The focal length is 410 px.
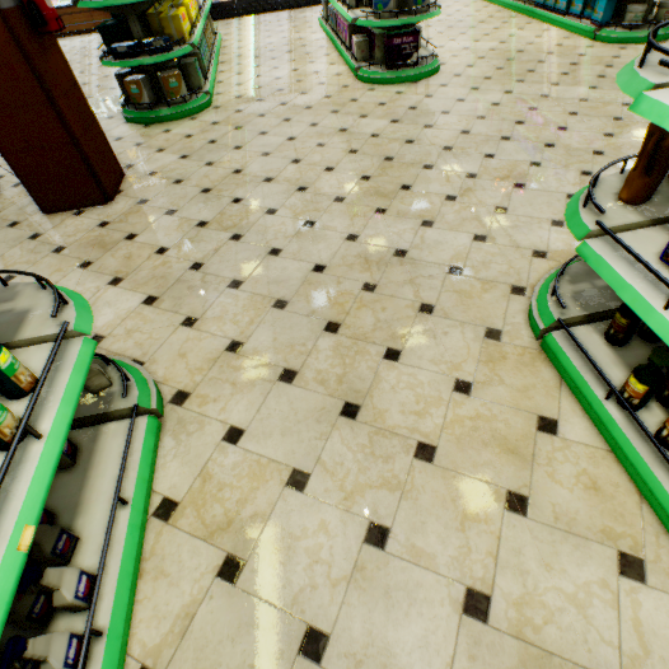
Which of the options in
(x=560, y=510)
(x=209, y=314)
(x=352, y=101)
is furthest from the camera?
(x=352, y=101)

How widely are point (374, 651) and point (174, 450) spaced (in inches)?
50.7

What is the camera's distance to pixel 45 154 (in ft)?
12.1

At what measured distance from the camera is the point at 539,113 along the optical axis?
4450mm

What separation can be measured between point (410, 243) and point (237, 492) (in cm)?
212

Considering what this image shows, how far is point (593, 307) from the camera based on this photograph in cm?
227

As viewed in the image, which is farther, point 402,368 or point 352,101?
point 352,101

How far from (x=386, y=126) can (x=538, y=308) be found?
330 centimetres

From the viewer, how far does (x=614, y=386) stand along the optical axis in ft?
6.32

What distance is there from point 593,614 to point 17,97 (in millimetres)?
4973

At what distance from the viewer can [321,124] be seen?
493 centimetres

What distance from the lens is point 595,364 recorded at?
191 centimetres

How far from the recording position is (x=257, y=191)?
3.95 metres

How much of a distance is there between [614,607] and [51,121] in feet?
16.1

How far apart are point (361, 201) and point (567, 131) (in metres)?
2.42

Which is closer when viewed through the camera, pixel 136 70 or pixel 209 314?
pixel 209 314

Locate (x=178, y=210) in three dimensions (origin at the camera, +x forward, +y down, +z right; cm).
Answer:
(386, -118, -147)

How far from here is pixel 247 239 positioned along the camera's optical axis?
3.40 meters

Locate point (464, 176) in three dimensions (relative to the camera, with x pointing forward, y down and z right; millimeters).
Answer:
(3705, -1483, 1221)

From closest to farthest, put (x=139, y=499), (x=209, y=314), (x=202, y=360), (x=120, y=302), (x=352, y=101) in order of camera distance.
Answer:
(x=139, y=499), (x=202, y=360), (x=209, y=314), (x=120, y=302), (x=352, y=101)

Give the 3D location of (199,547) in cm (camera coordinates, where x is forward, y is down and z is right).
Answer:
(183, 92, -59)

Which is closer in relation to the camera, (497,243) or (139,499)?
(139,499)

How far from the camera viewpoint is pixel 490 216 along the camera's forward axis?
323 centimetres
